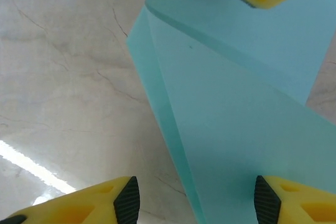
In the gripper's forward direction, the gap from the tips to the sheet near x=246, y=127 measures 3 cm.
